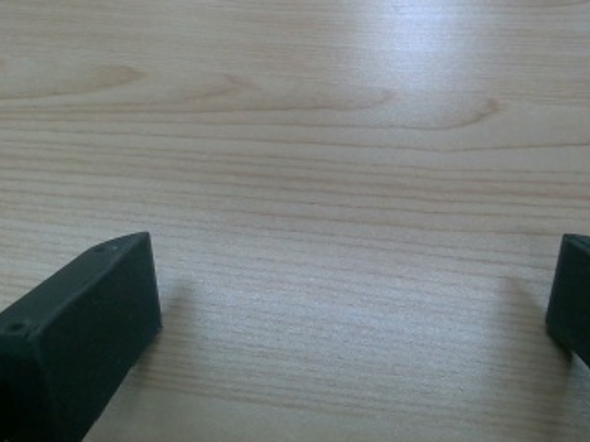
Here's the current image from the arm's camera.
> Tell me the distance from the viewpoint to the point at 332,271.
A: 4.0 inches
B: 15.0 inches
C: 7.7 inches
A
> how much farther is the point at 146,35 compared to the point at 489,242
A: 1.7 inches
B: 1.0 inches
A
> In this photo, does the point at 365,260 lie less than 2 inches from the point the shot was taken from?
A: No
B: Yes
A
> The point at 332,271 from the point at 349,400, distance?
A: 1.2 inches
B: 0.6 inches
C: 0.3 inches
A
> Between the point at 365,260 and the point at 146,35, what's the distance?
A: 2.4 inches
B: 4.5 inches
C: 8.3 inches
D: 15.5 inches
B
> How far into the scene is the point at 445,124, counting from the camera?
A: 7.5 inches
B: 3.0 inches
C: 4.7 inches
C
